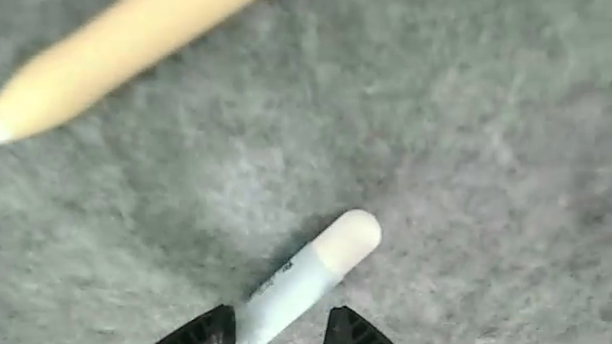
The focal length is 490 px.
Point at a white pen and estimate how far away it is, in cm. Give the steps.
Position in the image: (298, 281)
Edge pixels: (236, 340), (375, 217)
Size in pixels = sqrt((375 - 236)^2 + (340 - 217)^2) = 186 px
Real size: about 4.6 cm
Depth = focal length * real size / size in pixels = 490 * 4.6 / 186 = 12.1 cm
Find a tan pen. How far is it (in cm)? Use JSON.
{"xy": [114, 43], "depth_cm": 8.1}
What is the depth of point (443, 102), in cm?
10.6
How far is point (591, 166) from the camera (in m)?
0.123
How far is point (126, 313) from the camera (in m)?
0.125
